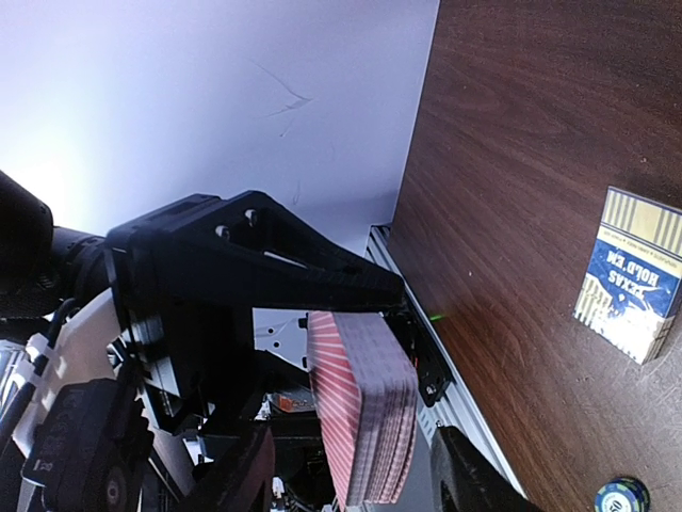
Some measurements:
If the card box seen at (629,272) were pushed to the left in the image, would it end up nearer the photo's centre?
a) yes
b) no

a

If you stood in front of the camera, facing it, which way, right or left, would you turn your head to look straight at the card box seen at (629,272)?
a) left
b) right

a

